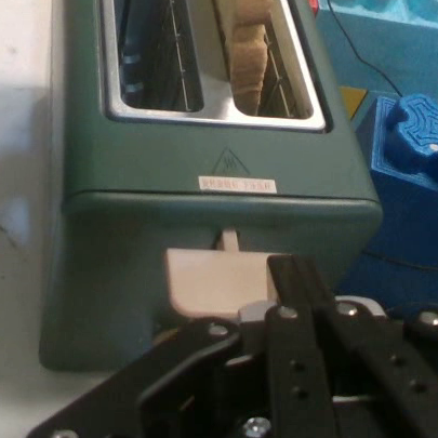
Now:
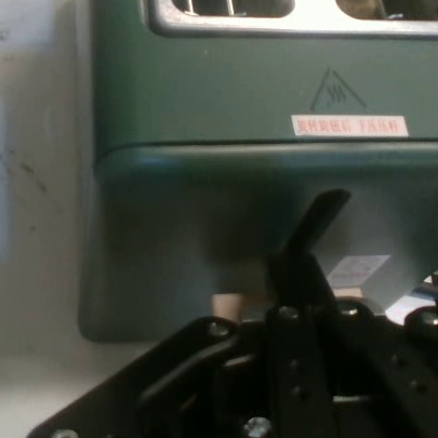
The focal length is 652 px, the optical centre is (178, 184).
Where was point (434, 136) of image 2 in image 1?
[295, 194]
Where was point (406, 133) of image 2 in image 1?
[275, 191]
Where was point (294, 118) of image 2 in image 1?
[200, 178]
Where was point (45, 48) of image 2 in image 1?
[22, 133]
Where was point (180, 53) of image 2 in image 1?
[125, 132]
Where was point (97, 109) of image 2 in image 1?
[65, 168]
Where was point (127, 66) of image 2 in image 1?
[87, 139]
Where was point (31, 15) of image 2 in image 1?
[12, 107]
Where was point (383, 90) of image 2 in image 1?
[262, 162]
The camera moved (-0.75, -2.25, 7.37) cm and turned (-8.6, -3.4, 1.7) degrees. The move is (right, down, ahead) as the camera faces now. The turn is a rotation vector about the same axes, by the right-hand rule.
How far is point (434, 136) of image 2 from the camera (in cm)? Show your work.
Same point in image 1: (295, 194)
Lens distortion: small
With the camera's turn undone = (295, 194) rotated by (8.6, 3.4, -1.7) degrees = (336, 91)
Shift in x = 336 - 434 = -98 px
Pixels from centre = 336 - 178 = 158 px
Depth = (focal length · move right - pixels from centre · move ahead) / shift = (652 · (-0.75) - 158 · 7.37) / (-98) = (-489 - 1164.46) / (-98) = -1653.46 / (-98) = 16.9 cm
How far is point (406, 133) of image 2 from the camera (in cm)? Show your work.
Same point in image 1: (275, 191)
Lens distortion: small
With the camera's turn undone = (275, 191) rotated by (8.6, 3.4, -1.7) degrees = (315, 89)
Shift in x = 315 - 406 = -91 px
Pixels from centre = 315 - 178 = 137 px
Depth = (focal length · move right - pixels from centre · move ahead) / shift = (652 · (-0.75) - 137 · 7.37) / (-91) = (-489 - 1009.69) / (-91) = -1498.69 / (-91) = 16.5 cm
